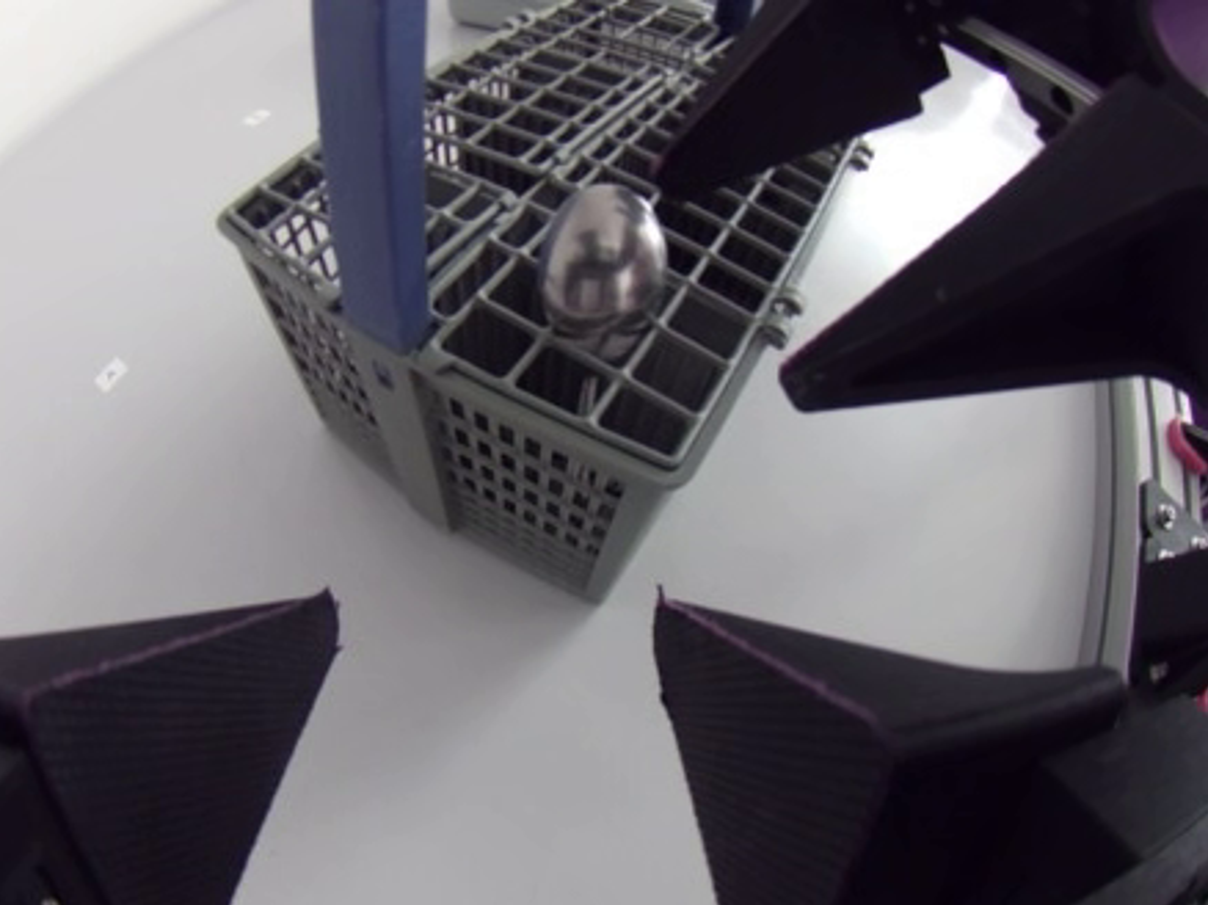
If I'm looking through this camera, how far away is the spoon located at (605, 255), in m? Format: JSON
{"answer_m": 0.120}

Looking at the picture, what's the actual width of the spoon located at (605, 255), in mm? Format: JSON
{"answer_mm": 25}

